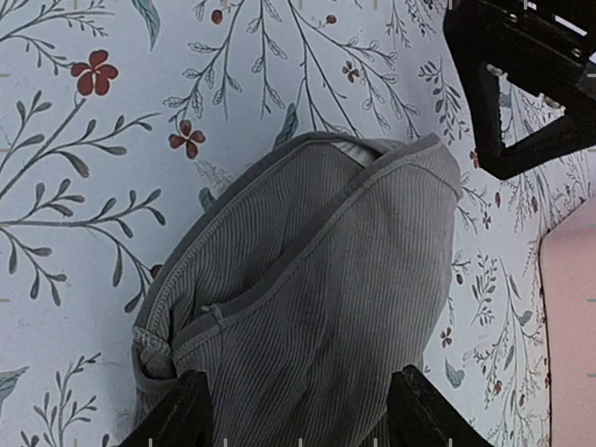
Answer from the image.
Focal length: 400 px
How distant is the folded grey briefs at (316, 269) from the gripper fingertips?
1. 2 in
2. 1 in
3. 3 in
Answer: 3
